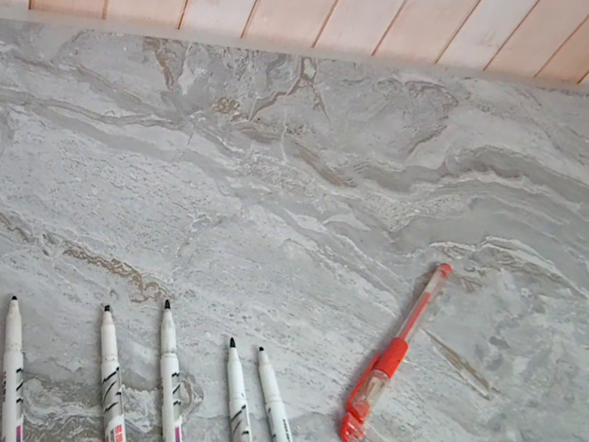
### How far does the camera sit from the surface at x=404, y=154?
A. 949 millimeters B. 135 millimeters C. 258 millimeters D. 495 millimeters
D

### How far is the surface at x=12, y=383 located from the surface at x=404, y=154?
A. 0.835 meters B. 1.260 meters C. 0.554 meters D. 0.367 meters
D

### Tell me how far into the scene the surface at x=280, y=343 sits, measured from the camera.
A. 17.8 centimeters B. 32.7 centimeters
B

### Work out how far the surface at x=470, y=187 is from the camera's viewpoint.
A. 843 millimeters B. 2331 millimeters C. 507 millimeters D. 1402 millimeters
C

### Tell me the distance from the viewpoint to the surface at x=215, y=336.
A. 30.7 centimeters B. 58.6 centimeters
A

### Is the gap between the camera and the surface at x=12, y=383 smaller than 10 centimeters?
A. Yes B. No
B

